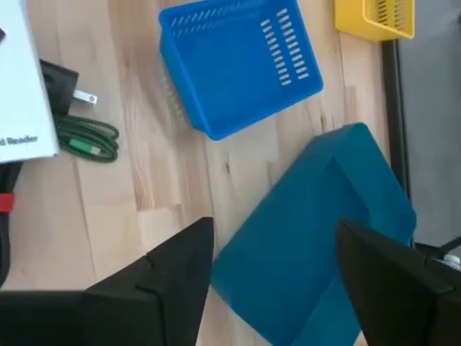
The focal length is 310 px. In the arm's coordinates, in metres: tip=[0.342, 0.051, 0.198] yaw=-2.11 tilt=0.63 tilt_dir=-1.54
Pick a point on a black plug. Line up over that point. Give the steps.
Black plug: at (60, 77)
Spot straight below the gripper: (136, 187)
Offset right in the image ≈ -0.062 m
Offset up in the image ≈ 0.088 m
Image right, in the arm's axes = (cos(yaw), sin(yaw)) = (cos(-2.11), sin(-2.11)) = (-0.513, -0.858)
Image up, in the arm's axes = (-sin(yaw), cos(yaw)) = (0.858, -0.513)
Move = offset right * image right + offset up * image up = -0.062 * (-0.513, -0.858) + 0.088 * (0.858, -0.513) = (0.107, 0.008) m
New position = tip + move = (0.342, 0.051) + (0.107, 0.008) = (0.449, 0.059) m
Distance to move = sqrt(0.107^2 + 0.008^2) = 0.107 m
Already lined up (within 0.02 m)? 0.107 >= 0.02, so no
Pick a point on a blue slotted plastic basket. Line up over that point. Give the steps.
Blue slotted plastic basket: at (237, 52)
Spot straight below the gripper: (136, 187)
Offset right in the image ≈ 0.111 m
Offset up in the image ≈ 0.147 m
Image right, in the arm's axes = (cos(yaw), sin(yaw)) = (cos(-2.11), sin(-2.11)) = (-0.513, -0.858)
Image up, in the arm's axes = (-sin(yaw), cos(yaw)) = (0.858, -0.513)
Move = offset right * image right + offset up * image up = 0.111 * (-0.513, -0.858) + 0.147 * (0.858, -0.513) = (0.069, -0.171) m
New position = tip + move = (0.342, 0.051) + (0.069, -0.171) = (0.411, -0.120) m
Distance to move = sqrt(0.069^2 + (-0.171)^2) = 0.184 m
Already lined up (within 0.02 m)? 0.184 >= 0.02, so no
